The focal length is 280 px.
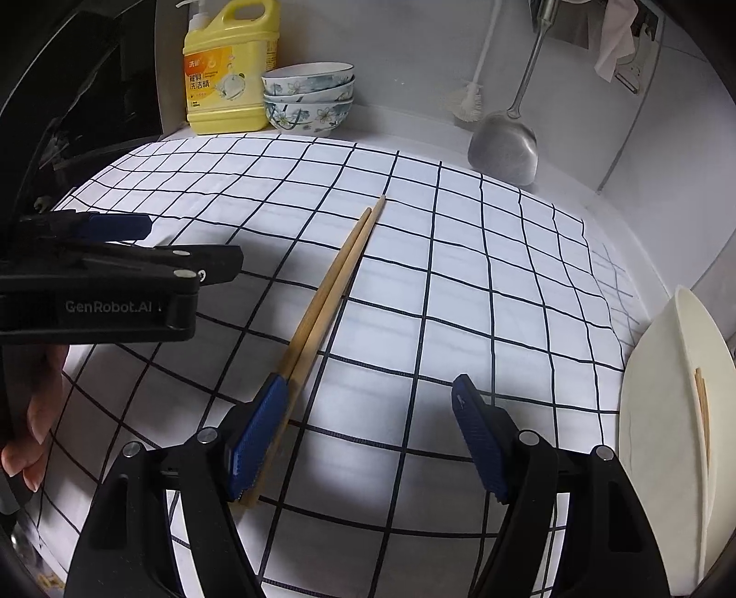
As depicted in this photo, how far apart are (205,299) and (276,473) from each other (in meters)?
0.106

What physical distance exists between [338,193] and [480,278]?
0.448 ft

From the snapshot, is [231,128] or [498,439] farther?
[231,128]

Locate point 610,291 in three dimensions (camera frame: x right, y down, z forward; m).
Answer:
(0.258, -0.024, 0.221)

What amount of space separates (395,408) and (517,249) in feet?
0.598

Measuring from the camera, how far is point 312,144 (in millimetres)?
262

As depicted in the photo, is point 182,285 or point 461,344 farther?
point 461,344

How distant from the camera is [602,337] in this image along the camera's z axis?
175mm

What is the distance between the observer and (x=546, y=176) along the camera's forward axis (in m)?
0.347

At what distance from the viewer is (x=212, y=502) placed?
0.047 m

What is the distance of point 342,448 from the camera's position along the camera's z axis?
114 millimetres

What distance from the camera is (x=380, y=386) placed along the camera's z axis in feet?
0.442

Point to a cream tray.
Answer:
(662,368)

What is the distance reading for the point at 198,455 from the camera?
6.1cm

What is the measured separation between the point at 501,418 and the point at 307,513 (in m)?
0.085

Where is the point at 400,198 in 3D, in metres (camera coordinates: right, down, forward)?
(0.027, -0.102, 0.234)

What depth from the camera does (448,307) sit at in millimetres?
170

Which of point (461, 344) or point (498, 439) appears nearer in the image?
point (498, 439)
